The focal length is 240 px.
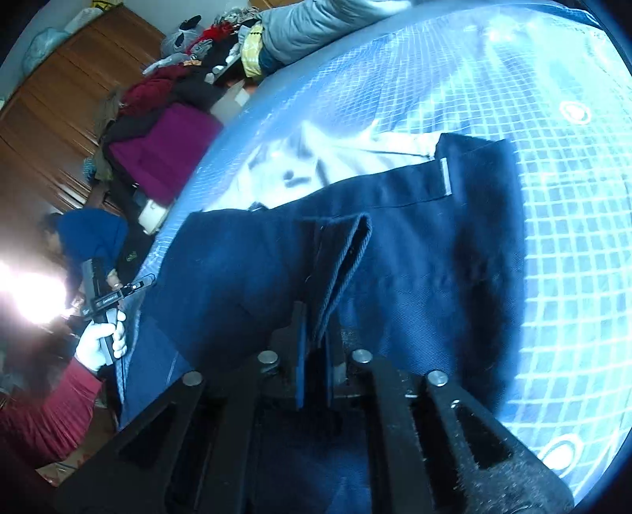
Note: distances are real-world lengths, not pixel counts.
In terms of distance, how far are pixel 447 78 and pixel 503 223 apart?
25.0 centimetres

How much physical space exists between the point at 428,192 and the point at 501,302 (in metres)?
0.094

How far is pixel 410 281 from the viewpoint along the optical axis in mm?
137

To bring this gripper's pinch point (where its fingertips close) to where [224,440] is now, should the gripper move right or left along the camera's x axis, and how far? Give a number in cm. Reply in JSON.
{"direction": "left", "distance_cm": 2.3}

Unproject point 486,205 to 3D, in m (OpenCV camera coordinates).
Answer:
(0.115, -0.031, 0.128)

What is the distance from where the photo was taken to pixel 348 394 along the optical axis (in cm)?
6.9

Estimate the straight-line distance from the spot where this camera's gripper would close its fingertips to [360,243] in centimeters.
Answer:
4.8

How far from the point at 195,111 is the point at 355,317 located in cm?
146.0

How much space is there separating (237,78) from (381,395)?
161.6 cm

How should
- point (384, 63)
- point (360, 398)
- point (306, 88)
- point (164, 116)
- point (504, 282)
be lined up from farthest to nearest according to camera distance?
1. point (164, 116)
2. point (306, 88)
3. point (384, 63)
4. point (504, 282)
5. point (360, 398)

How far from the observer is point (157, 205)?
1055 mm

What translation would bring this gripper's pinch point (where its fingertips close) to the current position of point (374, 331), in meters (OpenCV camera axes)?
(0.034, 0.008, 0.001)

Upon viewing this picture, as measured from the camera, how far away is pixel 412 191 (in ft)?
0.541

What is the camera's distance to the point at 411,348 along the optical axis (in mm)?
117

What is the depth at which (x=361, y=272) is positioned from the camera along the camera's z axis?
15.3cm

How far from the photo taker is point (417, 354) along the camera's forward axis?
113mm

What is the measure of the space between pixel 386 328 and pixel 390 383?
0.063m

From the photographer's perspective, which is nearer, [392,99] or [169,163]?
[392,99]

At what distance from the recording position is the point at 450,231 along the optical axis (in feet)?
0.458

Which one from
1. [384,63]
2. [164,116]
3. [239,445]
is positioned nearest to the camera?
[239,445]

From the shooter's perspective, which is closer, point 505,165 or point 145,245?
point 505,165

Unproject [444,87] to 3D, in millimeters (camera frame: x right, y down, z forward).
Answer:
(164, -207, 218)

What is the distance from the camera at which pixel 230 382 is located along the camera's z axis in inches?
2.71

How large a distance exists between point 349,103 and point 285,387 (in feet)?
1.254

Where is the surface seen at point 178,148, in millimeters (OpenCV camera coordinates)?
(-702, -543, 1038)

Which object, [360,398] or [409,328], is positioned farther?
[409,328]

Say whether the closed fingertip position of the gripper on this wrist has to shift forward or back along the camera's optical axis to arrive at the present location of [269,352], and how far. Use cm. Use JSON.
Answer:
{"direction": "back", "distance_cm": 4.7}
